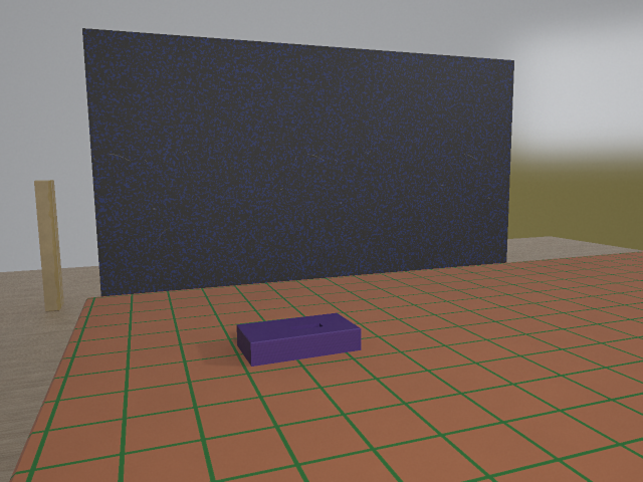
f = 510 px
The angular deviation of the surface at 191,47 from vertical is 0°.
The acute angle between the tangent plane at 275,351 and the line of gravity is 0°.
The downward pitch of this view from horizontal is 8°.
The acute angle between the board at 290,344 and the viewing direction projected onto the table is 69°.
